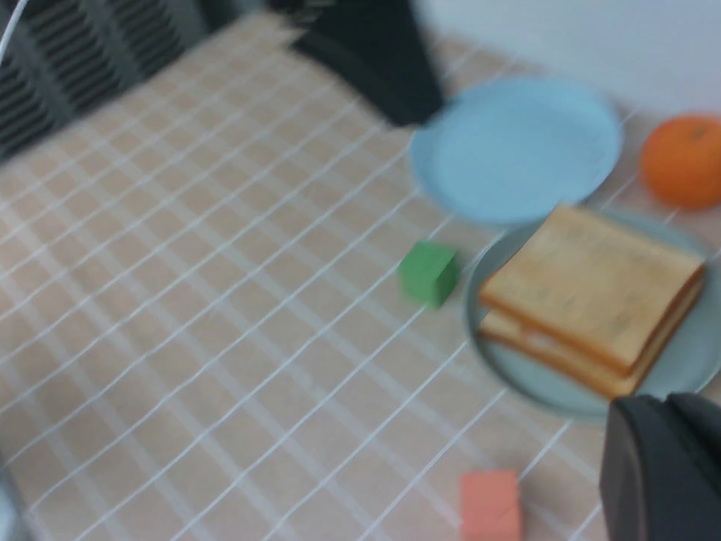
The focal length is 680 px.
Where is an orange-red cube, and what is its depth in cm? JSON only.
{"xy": [489, 487], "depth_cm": 40.7}
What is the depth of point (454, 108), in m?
0.68
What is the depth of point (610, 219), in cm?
55.7
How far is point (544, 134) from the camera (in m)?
0.65
